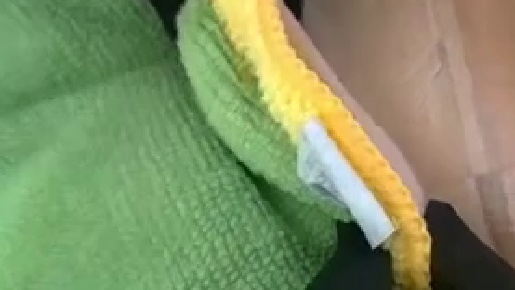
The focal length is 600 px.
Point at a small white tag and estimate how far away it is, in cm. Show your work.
Position in the image: (346, 179)
Edge pixels: (301, 137), (380, 244)
Size in the image = sqrt((380 - 301)^2 + (244 - 137)^2) = 133 px
Real size: about 2.2 cm
Depth = focal length * real size / size in the image = 600 * 2.2 / 133 = 9.9 cm
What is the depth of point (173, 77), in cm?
13.2
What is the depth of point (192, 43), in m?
0.115
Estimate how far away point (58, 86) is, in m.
0.140
